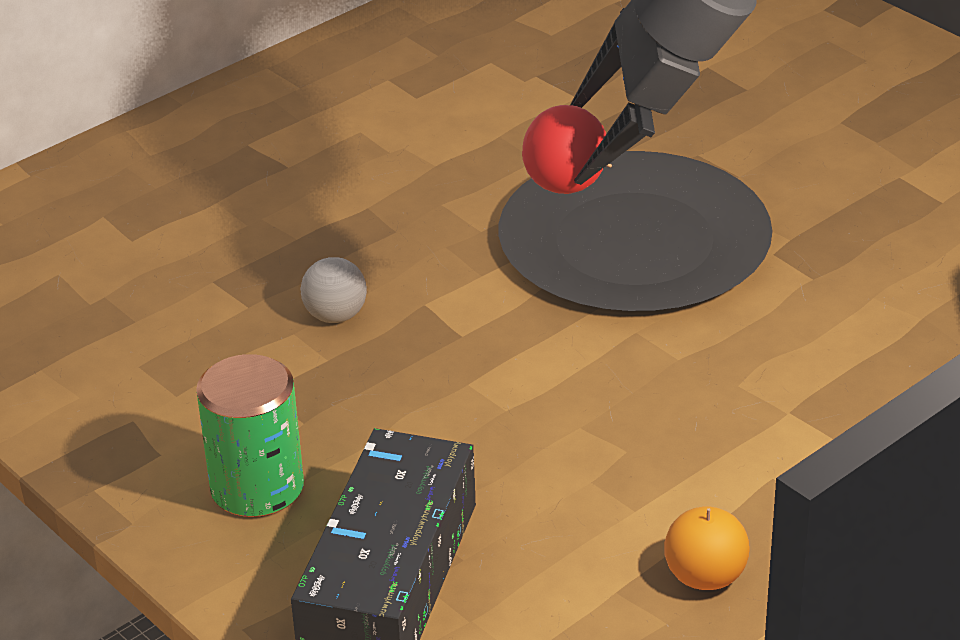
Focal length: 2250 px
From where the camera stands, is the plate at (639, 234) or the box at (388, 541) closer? the box
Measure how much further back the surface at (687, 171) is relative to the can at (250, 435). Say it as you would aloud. thirty-nine centimetres
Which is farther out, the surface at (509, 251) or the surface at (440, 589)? the surface at (509, 251)
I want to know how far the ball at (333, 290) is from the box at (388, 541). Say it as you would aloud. thirty-three centimetres
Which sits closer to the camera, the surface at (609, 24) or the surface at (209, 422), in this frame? the surface at (209, 422)
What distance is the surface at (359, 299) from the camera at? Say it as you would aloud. one hundred ninety-two centimetres
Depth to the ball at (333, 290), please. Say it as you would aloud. one hundred ninety centimetres
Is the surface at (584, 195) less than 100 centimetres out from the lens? no
